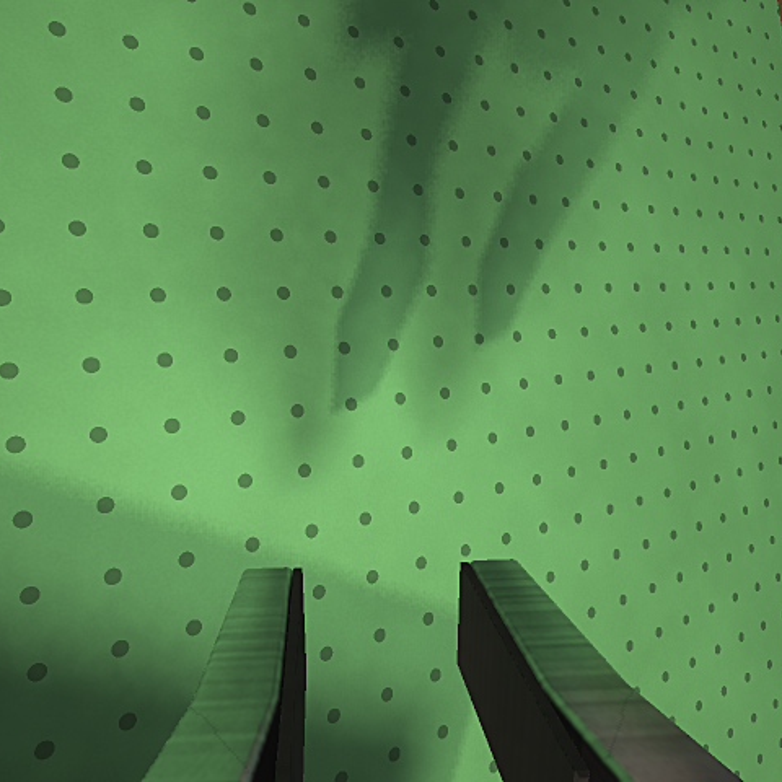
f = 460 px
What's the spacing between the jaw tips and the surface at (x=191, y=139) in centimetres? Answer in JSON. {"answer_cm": 12.6}
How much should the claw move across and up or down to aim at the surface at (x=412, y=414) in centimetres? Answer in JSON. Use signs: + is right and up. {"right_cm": 1.8, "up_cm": 2.2}
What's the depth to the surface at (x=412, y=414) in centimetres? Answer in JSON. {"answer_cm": 14.4}
